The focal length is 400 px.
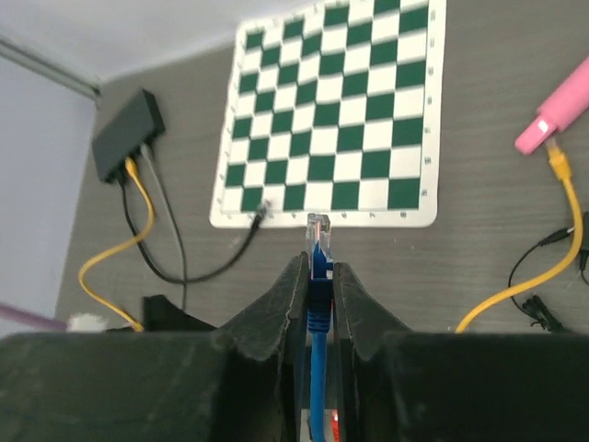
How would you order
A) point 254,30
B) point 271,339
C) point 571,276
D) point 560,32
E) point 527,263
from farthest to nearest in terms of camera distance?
1. point 254,30
2. point 560,32
3. point 527,263
4. point 571,276
5. point 271,339

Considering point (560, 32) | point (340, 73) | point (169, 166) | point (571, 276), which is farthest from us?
point (169, 166)

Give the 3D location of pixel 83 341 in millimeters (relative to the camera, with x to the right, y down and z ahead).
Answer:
(-18, 10, 36)

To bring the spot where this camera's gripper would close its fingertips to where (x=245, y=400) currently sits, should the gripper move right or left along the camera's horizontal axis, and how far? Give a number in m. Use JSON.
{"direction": "left", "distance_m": 0.016}

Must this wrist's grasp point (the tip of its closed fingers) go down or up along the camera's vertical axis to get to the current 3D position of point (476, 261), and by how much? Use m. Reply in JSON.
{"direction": "down", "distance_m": 0.024}

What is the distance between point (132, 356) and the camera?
3.4 cm

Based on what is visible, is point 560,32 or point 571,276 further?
point 560,32

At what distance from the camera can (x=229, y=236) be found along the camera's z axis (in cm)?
57.7

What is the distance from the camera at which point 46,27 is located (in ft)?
2.38

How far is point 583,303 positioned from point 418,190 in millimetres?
190

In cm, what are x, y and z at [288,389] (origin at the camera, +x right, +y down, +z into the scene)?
(-0.1, 3.5, 8.4)

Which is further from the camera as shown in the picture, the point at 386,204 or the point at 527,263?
the point at 386,204

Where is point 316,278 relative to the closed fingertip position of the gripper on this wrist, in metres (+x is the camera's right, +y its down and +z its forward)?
(-0.002, 0.003, -0.007)

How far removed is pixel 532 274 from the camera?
0.35m

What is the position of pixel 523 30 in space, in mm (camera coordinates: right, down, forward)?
(244, -203, 402)

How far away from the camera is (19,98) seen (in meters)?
0.80

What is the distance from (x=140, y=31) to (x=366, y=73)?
427 mm

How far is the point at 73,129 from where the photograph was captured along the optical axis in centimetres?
87.7

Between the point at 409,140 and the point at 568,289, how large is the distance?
0.22 meters

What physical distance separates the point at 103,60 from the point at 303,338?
0.86 m

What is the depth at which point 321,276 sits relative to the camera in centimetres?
14.4

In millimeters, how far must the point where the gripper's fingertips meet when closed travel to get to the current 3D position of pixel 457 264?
291

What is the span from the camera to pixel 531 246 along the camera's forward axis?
0.36 metres

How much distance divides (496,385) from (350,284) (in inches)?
3.24

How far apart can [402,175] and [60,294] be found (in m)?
0.69

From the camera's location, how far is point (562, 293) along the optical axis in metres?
0.34

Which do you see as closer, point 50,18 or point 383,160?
point 383,160
